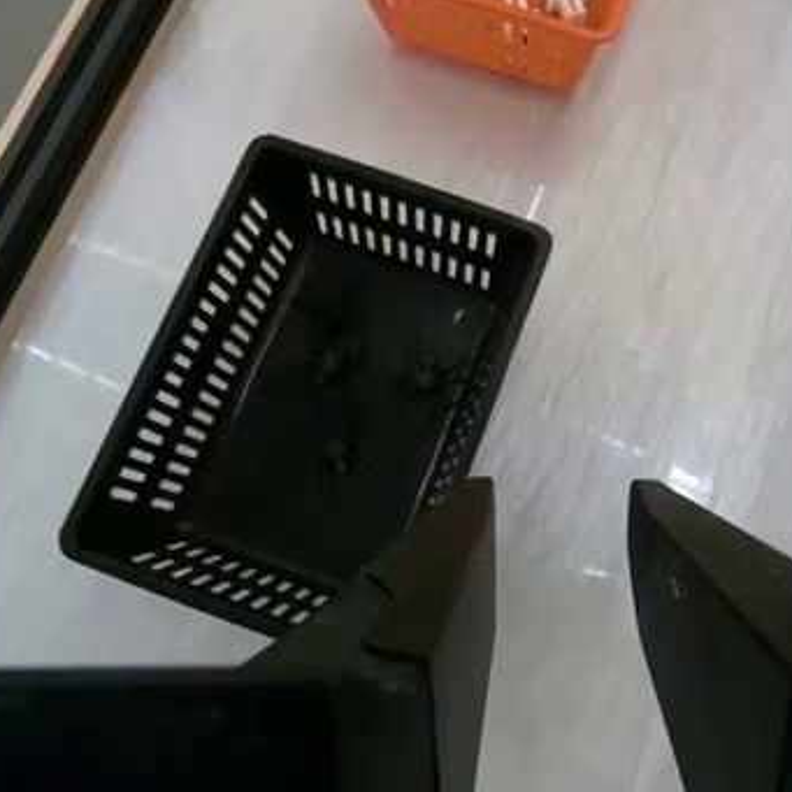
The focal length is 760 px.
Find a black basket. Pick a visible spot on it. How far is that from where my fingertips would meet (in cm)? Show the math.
Where the fingertips would meet: at (566, 513), depth ≈ 11.0 cm
Black basket: at (296, 433), depth ≈ 29.1 cm
Ahead = object depth - fingertip depth = 29.1 - 11.0 = 18.1 cm
Right of the fingertips ≈ -8.8 cm
Down from the fingertips ≈ 0.1 cm
Straight-line distance = √(ahead² + right² + down²) = √(18.1² + (-8.8)² + 0.1²) = 20.1 cm
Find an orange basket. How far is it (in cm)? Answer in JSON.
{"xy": [461, 12], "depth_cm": 29.0}
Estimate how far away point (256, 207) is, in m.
0.272
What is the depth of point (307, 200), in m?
0.285
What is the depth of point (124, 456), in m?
0.244
